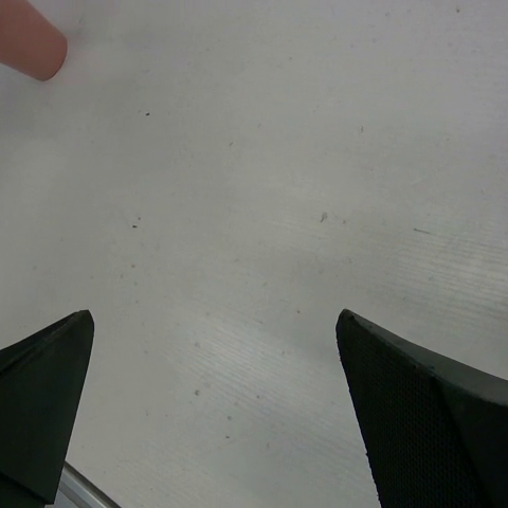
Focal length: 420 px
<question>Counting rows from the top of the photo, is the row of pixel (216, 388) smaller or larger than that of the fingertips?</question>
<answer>larger</answer>
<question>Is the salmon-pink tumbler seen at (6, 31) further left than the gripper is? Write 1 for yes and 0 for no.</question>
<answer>1</answer>
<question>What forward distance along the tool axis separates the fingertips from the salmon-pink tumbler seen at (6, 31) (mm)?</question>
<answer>348</answer>
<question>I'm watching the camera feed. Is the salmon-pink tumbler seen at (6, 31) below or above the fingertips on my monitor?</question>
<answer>above</answer>
